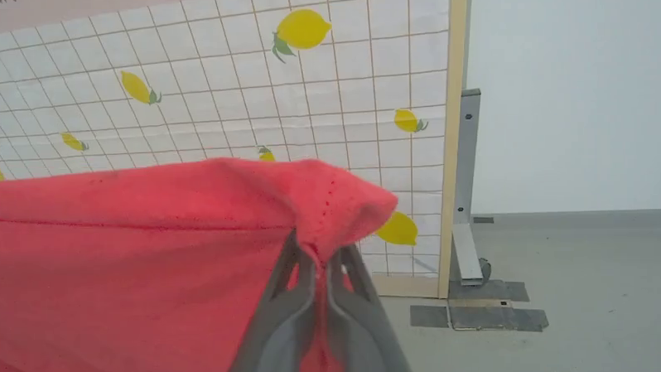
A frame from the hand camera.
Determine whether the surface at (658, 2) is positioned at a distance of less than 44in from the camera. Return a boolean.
true
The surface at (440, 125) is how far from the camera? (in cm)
approximately 60.9cm
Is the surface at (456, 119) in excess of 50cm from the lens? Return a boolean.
true
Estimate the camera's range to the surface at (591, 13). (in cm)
approximately 66.4cm
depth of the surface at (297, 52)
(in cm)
approximately 57.2cm
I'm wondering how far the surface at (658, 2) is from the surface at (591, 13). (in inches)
approximately 3.6in
